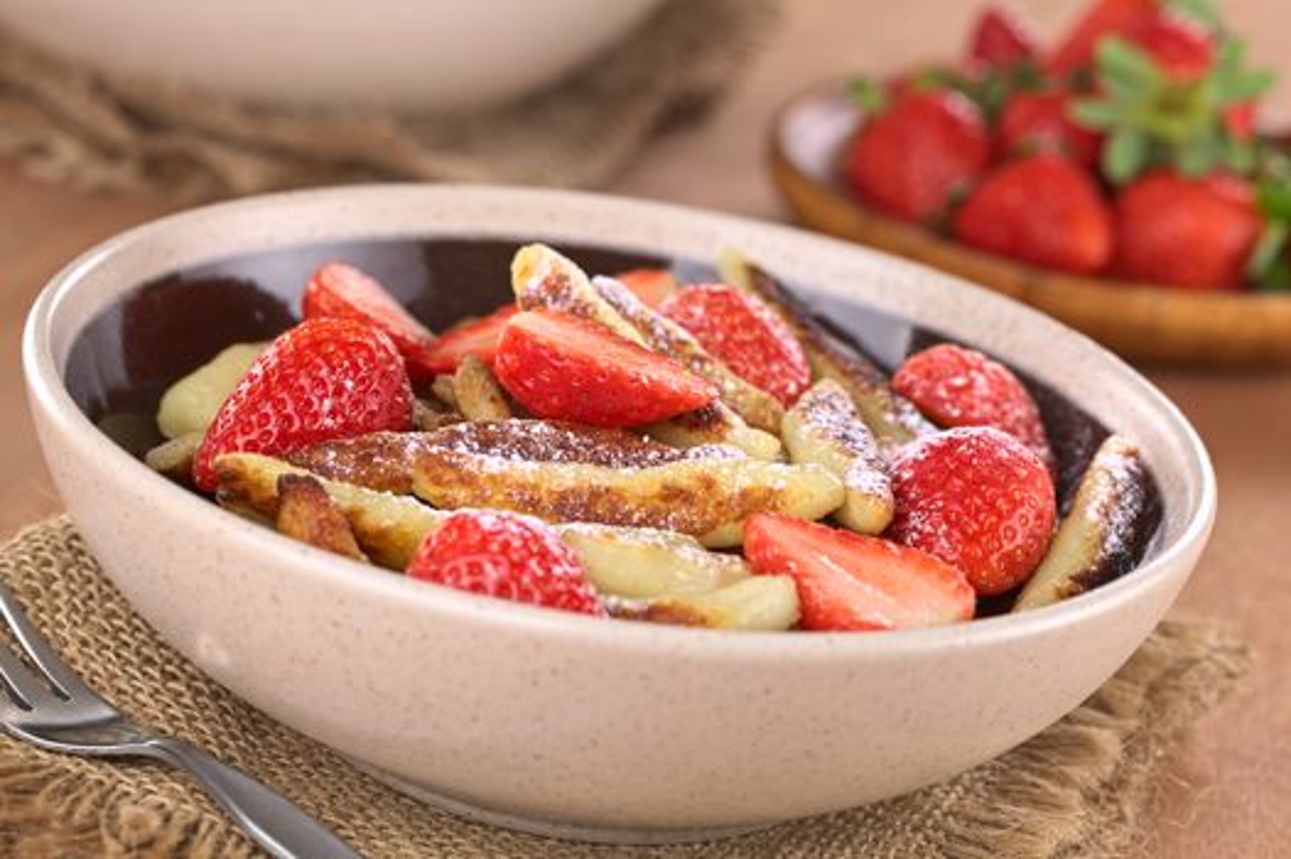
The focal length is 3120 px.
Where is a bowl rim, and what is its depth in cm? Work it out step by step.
Position in the image: (543, 617)
Edges: (23, 342), (1201, 548)
Size in the image = √((1201 - 23)² + (548 - 342)²) = 1196 px
Real size ≈ 17.8 cm
Distance from the camera = focal length × real size / size in the image = 3120 × 17.8 / 1196 = 46.4 cm
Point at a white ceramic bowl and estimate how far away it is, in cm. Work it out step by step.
Position in the image: (565, 668)
Edges: (65, 492), (1135, 639)
Size in the image = √((1135 - 65)² + (639 - 492)²) = 1080 px
Real size ≈ 16.4 cm
Distance from the camera = focal length × real size / size in the image = 3120 × 16.4 / 1080 = 47.4 cm
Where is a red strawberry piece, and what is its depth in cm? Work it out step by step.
Position in the image: (855, 577)
Edges: (744, 543), (973, 609)
Size in the image = √((973 - 744)² + (609 - 543)²) = 238 px
Real size ≈ 3.8 cm
Distance from the camera = focal length × real size / size in the image = 3120 × 3.8 / 238 = 49.8 cm
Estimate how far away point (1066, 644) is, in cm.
48.2
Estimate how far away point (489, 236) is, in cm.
61.6
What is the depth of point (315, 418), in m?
0.528
